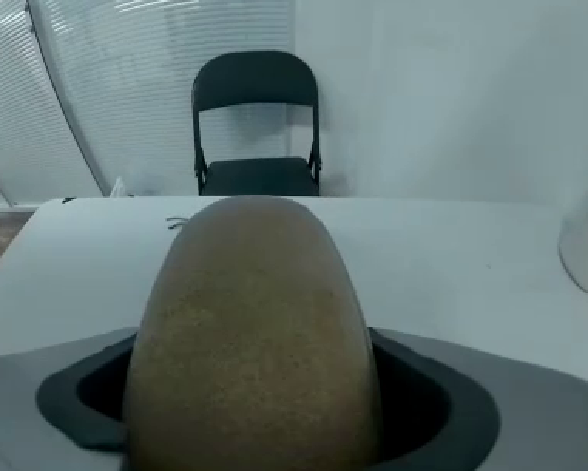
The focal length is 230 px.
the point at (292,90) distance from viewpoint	74.8 centimetres.
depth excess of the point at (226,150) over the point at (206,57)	31.9 centimetres.
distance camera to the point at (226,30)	65.1 centimetres.
